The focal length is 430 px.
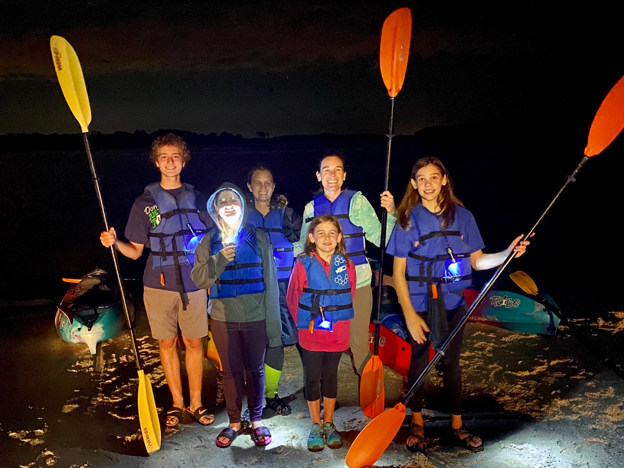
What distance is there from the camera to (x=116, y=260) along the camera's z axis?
3.47 metres

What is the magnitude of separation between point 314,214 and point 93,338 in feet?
10.4

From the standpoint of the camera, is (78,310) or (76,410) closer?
(76,410)

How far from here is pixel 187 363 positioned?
3.70 m

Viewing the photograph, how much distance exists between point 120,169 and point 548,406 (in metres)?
34.4

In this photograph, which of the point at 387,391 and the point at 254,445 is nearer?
the point at 254,445

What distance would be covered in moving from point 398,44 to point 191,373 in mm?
3234

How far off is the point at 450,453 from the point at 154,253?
8.95ft

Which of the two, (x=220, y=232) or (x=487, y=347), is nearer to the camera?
(x=220, y=232)

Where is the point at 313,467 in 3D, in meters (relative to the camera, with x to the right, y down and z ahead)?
(0.01, 1.66, 3.09)

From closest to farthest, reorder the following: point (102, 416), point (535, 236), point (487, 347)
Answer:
point (102, 416) < point (487, 347) < point (535, 236)

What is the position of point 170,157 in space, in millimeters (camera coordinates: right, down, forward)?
(-1159, -627, 3523)

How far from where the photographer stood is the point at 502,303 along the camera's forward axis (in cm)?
558

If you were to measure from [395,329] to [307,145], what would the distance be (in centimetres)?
4644

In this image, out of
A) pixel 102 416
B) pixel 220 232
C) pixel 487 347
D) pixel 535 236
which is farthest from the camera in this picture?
pixel 535 236

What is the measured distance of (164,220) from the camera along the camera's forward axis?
11.4 feet

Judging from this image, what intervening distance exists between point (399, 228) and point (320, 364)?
119 cm

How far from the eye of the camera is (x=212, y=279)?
122 inches

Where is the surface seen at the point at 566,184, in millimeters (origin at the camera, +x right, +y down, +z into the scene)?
(1863, -362, 3218)

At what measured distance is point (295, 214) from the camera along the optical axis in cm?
421

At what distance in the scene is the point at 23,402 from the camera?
411 centimetres

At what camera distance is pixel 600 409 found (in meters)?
3.73

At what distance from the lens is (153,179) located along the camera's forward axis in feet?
95.6
